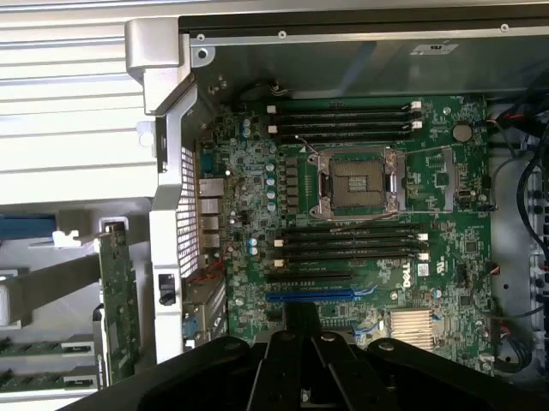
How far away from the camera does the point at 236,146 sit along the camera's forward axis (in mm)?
355

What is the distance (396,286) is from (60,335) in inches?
14.70

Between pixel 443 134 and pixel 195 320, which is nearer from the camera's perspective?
pixel 195 320

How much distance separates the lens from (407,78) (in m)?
0.306

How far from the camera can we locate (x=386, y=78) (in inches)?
11.99

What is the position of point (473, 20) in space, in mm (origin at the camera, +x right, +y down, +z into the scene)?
(123, -117, 206)

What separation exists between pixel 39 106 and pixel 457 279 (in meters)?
0.497

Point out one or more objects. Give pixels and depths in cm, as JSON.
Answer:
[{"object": "gpu", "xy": [117, 300], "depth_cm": 31.6}, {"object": "large green motherboard", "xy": [370, 232], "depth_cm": 35.3}]

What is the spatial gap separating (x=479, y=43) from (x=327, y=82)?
12.3cm

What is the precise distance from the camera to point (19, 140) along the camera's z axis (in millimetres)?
377

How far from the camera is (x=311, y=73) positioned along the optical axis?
29.2cm

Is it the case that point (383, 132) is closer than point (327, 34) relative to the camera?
No

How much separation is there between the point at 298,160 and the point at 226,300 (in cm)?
16.3

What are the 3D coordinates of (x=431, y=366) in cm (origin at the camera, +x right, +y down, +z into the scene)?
(4.2, 4.2, 9.0)

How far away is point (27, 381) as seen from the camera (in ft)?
1.190

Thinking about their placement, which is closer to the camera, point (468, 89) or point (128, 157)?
point (468, 89)

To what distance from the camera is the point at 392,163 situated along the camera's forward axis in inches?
13.79

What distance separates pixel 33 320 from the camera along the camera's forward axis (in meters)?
0.372
